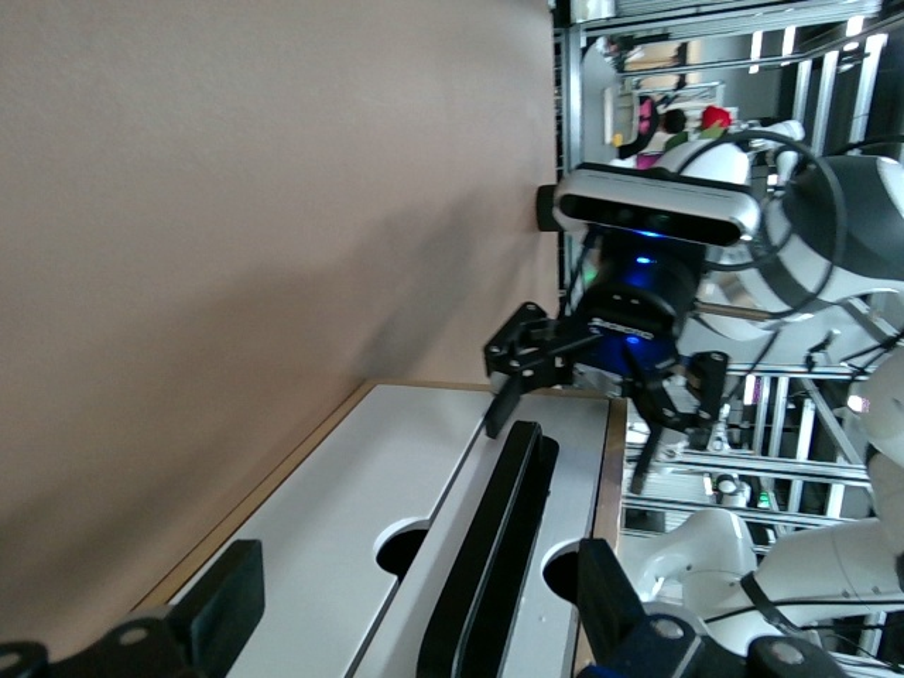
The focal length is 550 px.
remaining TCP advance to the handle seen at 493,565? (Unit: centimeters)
8.9 centimeters

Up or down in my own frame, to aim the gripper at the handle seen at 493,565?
down

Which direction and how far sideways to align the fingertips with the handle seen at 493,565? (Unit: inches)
1.1 inches right

